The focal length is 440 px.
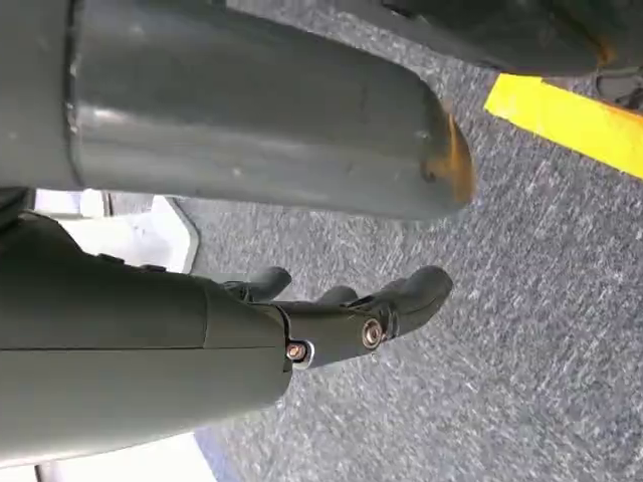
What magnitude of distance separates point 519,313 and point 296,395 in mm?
456

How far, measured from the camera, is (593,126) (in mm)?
461

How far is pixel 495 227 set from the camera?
1.782 ft

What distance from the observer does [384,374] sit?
67.1 cm

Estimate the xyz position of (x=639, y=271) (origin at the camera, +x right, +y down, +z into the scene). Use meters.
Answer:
(0.326, 0.031, 0.434)

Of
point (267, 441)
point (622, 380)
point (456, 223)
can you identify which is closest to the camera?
point (622, 380)

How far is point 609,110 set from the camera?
0.450 meters

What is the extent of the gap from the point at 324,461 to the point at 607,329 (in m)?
0.525

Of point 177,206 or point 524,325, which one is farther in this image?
point 177,206

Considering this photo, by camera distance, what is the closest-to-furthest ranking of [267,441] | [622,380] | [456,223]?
[622,380] < [456,223] < [267,441]

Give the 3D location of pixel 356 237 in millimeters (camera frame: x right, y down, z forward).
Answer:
(57, -6, 708)

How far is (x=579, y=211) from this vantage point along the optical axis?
0.473 metres

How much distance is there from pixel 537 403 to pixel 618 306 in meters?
0.149

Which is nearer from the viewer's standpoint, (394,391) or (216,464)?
(394,391)

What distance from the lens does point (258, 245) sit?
889 mm

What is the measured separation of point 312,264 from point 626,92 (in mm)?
515

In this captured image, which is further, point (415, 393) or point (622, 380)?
point (415, 393)

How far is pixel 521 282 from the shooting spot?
1.709ft

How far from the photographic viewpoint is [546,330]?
0.501m

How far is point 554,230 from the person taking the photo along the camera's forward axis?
0.492 metres

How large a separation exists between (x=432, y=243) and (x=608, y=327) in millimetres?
234

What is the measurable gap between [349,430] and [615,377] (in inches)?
16.42

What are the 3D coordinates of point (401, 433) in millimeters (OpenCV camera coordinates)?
(120, 289, 647)
